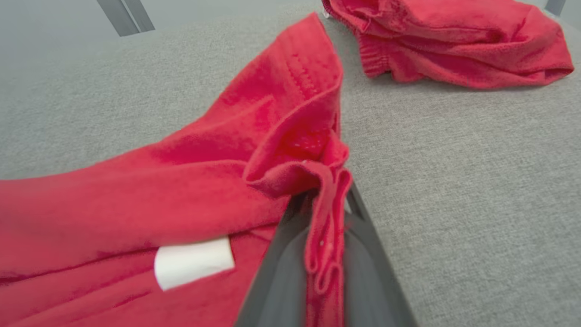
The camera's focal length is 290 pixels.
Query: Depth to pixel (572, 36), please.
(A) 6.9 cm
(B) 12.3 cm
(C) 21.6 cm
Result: C
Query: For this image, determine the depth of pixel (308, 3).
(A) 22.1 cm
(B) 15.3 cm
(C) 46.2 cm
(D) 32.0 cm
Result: D
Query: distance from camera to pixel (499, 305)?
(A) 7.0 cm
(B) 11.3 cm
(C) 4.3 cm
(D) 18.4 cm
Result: B
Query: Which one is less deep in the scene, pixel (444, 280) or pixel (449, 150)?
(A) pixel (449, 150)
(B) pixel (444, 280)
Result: B
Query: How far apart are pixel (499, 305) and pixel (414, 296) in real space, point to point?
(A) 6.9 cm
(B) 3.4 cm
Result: B
